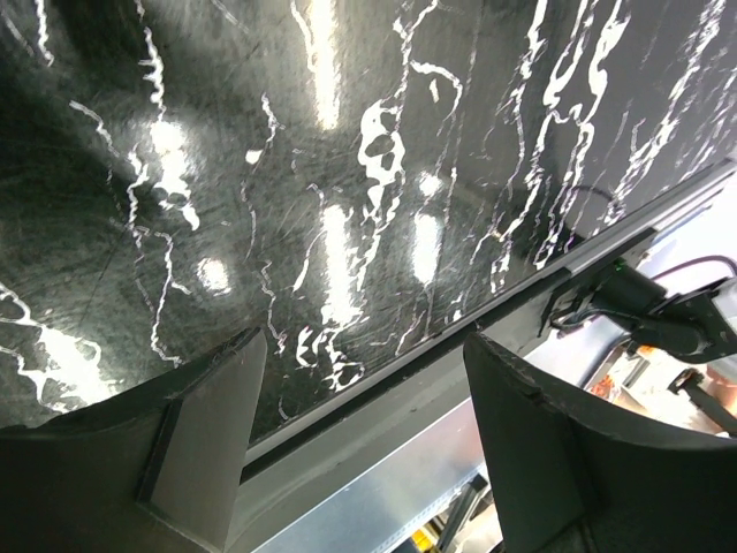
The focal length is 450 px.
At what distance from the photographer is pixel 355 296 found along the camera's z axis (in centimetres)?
26.4

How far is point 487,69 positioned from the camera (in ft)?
0.714

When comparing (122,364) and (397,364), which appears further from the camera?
(397,364)

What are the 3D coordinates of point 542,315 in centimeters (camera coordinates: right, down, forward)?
(18.9, 3.7, 48.9)

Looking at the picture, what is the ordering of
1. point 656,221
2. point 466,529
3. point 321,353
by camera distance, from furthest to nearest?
1. point 466,529
2. point 656,221
3. point 321,353

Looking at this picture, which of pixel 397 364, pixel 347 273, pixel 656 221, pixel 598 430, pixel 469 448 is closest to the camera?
pixel 598 430

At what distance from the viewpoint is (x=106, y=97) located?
0.427 feet

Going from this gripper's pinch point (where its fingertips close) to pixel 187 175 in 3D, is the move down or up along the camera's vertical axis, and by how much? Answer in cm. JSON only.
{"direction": "up", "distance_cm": 5.7}

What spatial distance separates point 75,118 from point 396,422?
1.165 ft

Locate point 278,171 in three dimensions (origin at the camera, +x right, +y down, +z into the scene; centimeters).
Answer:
(-3.7, -4.4, 18.0)

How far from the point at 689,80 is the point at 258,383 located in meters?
0.420

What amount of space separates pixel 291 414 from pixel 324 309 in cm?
9.1

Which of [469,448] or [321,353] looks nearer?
[321,353]

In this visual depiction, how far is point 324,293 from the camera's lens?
24.5 cm

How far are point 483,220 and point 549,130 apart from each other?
69 millimetres

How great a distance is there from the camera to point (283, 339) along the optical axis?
248 millimetres

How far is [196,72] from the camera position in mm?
140

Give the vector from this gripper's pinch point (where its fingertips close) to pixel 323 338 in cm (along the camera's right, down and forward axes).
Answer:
(-2.6, 1.5, 12.1)

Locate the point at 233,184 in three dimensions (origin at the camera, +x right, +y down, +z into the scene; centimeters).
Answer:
(-5.3, -3.7, 17.3)

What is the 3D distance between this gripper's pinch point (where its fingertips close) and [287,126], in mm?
87

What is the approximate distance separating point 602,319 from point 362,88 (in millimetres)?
644

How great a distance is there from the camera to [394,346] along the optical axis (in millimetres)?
332

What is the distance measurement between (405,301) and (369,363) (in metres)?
0.056

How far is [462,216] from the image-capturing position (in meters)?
0.282

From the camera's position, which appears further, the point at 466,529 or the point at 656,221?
the point at 466,529

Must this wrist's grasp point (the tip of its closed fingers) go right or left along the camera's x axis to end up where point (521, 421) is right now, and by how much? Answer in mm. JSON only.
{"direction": "right", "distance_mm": 34}

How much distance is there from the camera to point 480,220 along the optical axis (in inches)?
11.74
